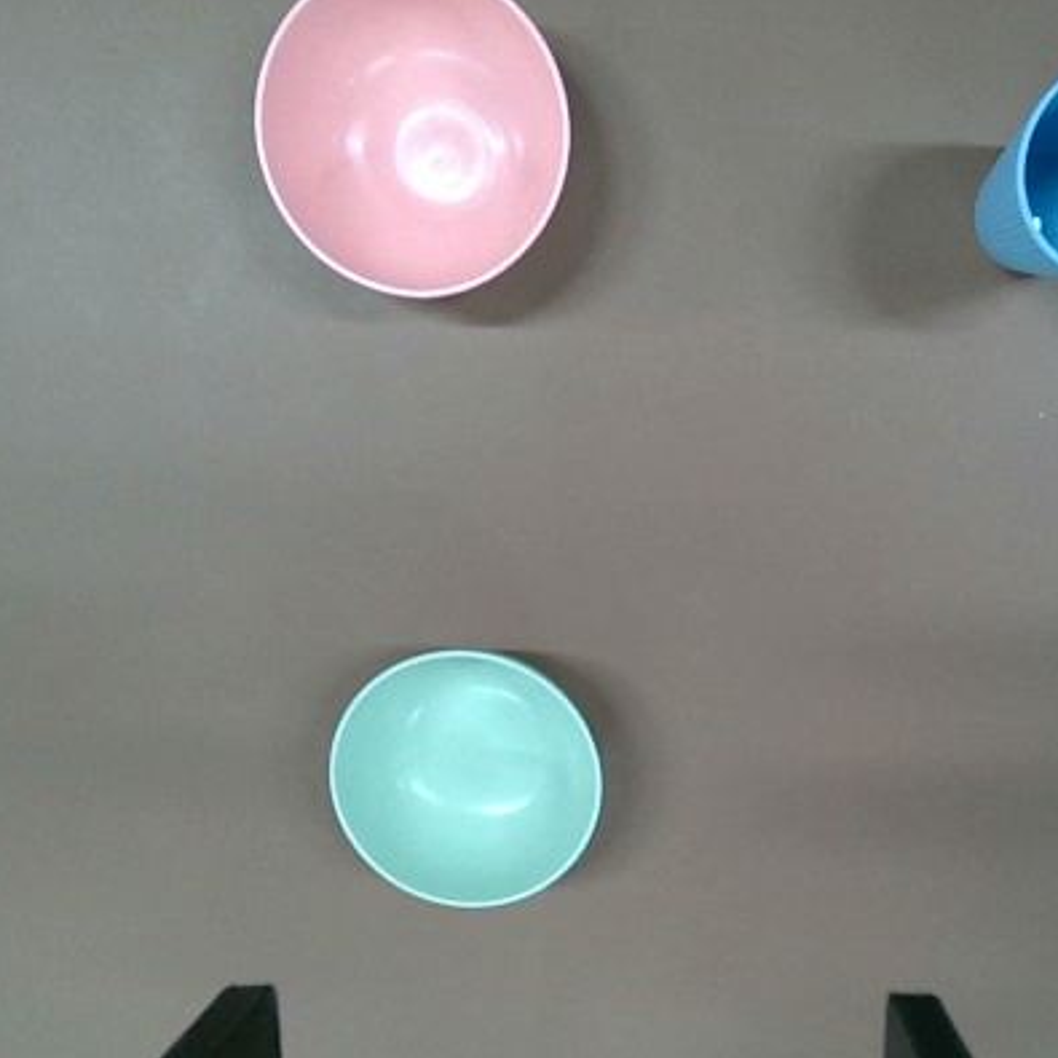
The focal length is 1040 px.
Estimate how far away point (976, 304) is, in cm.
50.3
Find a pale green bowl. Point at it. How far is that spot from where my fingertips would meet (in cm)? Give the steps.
Where the fingertips would meet: pixel (591, 1016), depth ≈ 16.4 cm
Pale green bowl: pixel (467, 762), depth ≈ 56.1 cm
Forward = object depth − fingertip depth = 56.1 − 16.4 = 39.7 cm
Right of the fingertips ≈ -9.3 cm
Down from the fingertips ≈ 0.7 cm
Total distance = √(forward² + right² + down²) = √(39.7² + (-9.3)² + 0.7²) = 40.8 cm
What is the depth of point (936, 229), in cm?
49.5
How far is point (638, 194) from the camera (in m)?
0.494
